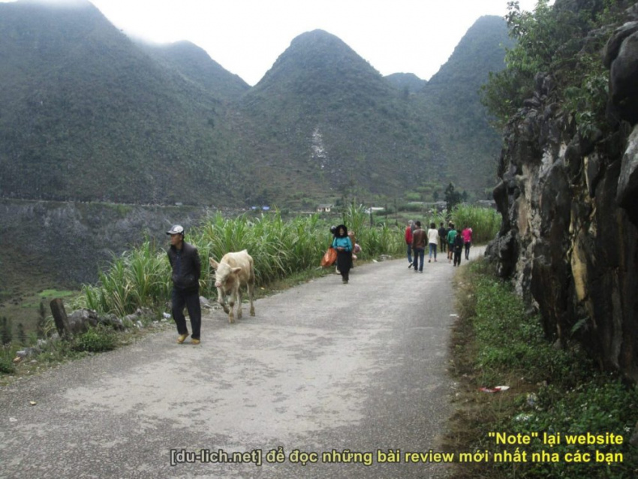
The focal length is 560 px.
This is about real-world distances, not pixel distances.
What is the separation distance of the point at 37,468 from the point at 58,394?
5.84 feet

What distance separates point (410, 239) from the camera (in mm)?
20266

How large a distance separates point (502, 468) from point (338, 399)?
2.10 m

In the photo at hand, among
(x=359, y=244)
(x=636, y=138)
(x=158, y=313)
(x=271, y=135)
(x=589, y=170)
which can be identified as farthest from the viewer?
(x=271, y=135)

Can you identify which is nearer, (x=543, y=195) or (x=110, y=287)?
(x=543, y=195)

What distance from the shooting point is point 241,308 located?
34.1ft

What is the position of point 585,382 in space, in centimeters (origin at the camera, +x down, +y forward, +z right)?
(148, 586, 277)

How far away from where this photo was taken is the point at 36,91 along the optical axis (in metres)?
62.3

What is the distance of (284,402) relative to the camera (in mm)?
5934

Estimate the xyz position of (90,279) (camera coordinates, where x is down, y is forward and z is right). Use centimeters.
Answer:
(220, 3095, -1253)

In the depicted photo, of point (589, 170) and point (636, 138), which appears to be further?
point (589, 170)

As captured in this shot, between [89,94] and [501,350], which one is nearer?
[501,350]

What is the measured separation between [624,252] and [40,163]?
183 feet

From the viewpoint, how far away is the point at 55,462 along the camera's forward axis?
4.37 m

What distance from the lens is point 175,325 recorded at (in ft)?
32.1

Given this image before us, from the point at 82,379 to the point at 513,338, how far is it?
5.64 metres

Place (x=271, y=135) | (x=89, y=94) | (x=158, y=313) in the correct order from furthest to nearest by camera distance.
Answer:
(x=271, y=135), (x=89, y=94), (x=158, y=313)

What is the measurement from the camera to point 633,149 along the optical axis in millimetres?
4301

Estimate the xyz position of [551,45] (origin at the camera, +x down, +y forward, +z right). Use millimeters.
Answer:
(-5428, 15797, 6499)

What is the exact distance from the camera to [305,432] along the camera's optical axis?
5.12 m

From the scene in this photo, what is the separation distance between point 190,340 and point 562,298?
5262mm

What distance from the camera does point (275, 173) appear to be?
226 feet

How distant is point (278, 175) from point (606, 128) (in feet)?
208
